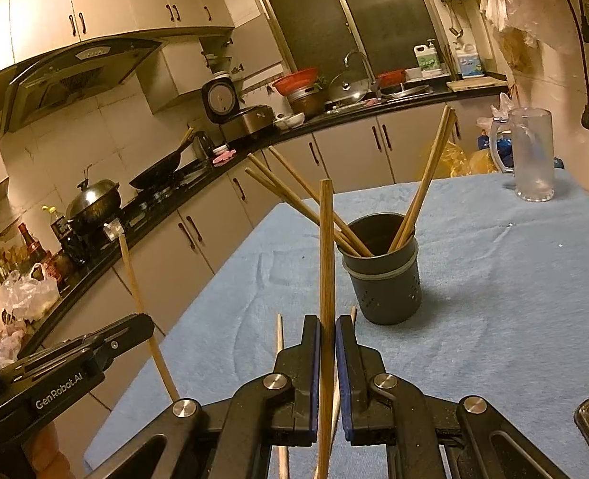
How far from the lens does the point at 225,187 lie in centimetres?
144.8

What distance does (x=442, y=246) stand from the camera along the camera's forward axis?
1.241 feet

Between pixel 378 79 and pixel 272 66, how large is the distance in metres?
0.792

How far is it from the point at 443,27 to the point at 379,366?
200.4cm

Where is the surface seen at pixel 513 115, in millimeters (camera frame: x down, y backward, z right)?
(-203, -335, 342)

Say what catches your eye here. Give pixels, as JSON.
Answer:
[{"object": "frosted glass mug", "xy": [533, 155]}]

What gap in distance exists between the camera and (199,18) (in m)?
1.466

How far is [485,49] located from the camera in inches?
41.40

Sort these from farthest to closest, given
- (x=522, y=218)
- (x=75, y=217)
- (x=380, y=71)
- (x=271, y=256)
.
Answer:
1. (x=380, y=71)
2. (x=75, y=217)
3. (x=271, y=256)
4. (x=522, y=218)

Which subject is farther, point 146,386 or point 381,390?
point 146,386

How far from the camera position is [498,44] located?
28.56 inches

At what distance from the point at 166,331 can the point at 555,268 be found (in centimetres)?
121.1

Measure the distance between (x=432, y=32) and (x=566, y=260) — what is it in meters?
1.930

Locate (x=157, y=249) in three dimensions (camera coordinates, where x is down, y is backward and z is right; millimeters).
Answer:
(36, -1076, -547)

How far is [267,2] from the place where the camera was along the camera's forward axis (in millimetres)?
1664

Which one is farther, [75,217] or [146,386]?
[75,217]

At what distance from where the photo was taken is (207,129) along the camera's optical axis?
1.974m

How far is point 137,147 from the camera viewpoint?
5.032 feet
